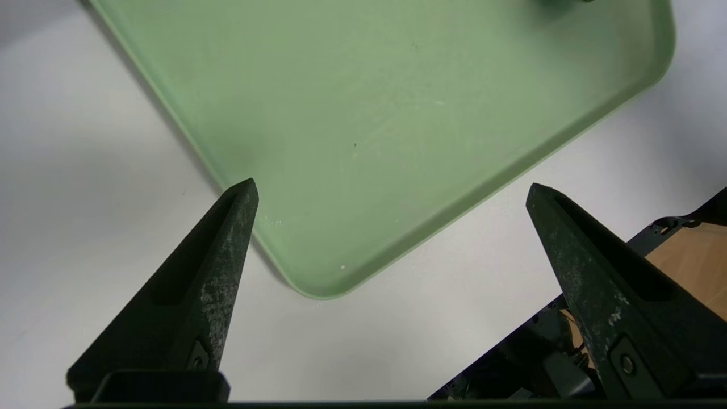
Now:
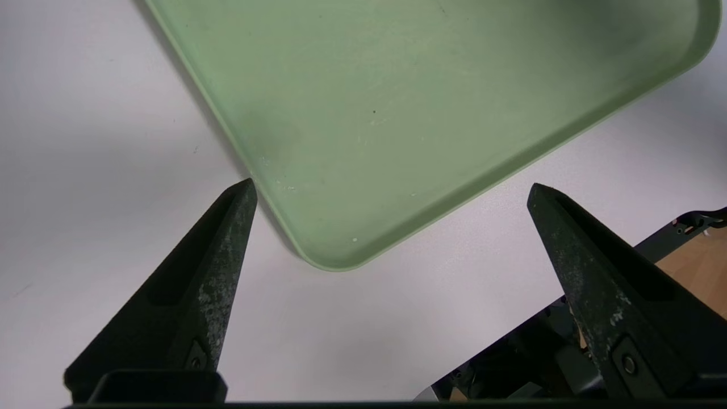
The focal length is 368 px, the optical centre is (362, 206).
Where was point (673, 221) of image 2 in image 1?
[650, 224]
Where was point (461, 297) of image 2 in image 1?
[449, 314]
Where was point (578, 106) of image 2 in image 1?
[551, 124]
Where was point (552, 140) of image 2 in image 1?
[529, 158]
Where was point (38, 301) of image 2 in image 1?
[30, 349]
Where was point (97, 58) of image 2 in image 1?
[79, 109]
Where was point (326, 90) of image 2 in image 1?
[306, 125]
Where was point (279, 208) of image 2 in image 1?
[266, 241]
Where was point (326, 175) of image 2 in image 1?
[311, 206]
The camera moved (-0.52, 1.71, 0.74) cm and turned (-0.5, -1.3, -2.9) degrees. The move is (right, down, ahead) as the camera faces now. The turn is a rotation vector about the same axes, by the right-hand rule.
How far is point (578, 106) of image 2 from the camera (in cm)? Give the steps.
Match in image 1: (551, 124)
Lens distortion: small
With the camera's turn undone = (551, 124) rotated by (0.5, 1.3, 2.9) degrees = (566, 130)
Shift in y = 130 - 106 = 24 px
Pixels from centre = 130 - 206 = -76 px
Depth = (focal length × move down - pixels from centre × move ahead) / shift = (368 × 1.71 - (-76) × 0.74) / 24 = (629.28 - (-56.24)) / 24 = 685.52 / 24 = 28.6 cm
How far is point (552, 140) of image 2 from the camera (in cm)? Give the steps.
Match in image 1: (529, 158)
Lens distortion: small
With the camera's turn undone = (529, 158) rotated by (0.5, 1.3, 2.9) degrees = (542, 163)
Shift in y = 163 - 140 = 23 px
Pixels from centre = 163 - 206 = -43 px
Depth = (focal length × move down - pixels from centre × move ahead) / shift = (368 × 1.71 - (-43) × 0.74) / 23 = (629.28 - (-31.82)) / 23 = 661.1 / 23 = 28.7 cm
